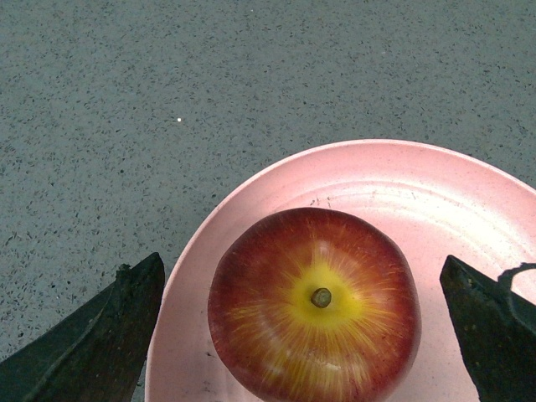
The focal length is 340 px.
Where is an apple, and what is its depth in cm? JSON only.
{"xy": [315, 313], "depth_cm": 10.2}
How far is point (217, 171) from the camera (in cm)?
21.4
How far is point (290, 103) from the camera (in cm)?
23.9
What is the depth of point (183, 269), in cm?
15.9
